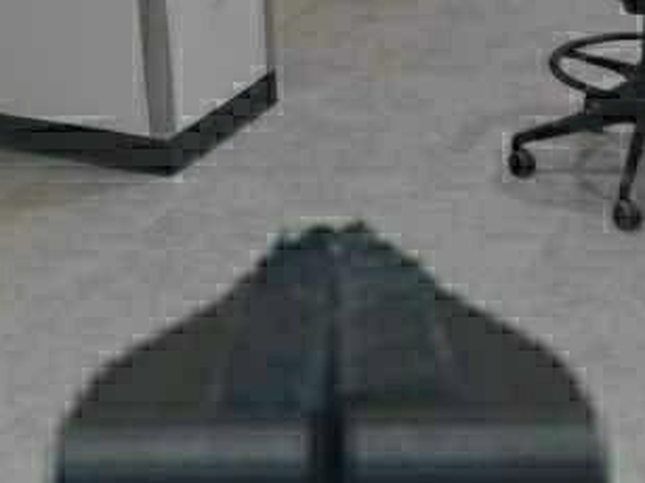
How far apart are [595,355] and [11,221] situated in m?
1.31

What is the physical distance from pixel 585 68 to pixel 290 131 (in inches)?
34.38

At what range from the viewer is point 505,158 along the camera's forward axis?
3.15m

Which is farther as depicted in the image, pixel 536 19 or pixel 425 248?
pixel 536 19

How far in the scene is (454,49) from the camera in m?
3.85

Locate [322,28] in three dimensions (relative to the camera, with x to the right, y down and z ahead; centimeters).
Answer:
(-0.1, -63.8, 406.4)

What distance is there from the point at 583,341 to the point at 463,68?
1.45 meters

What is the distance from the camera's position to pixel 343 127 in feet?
11.03

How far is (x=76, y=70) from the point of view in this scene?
3.15 m

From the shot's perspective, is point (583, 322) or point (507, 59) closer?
point (583, 322)

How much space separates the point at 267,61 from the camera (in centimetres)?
346.9

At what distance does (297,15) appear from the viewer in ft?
13.75

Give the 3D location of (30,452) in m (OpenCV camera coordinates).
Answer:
(-0.459, 0.333, 2.188)

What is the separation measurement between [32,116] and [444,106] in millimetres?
1018

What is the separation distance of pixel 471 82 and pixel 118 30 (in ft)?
3.31

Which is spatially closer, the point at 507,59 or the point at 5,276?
the point at 5,276

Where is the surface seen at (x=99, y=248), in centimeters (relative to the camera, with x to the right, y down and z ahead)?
(-45.5, 1.4, 282.4)

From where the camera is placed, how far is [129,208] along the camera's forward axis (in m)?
2.99

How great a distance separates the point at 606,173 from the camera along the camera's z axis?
3052mm

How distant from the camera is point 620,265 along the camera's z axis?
2.66 meters

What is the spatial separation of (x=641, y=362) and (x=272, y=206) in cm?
95.2
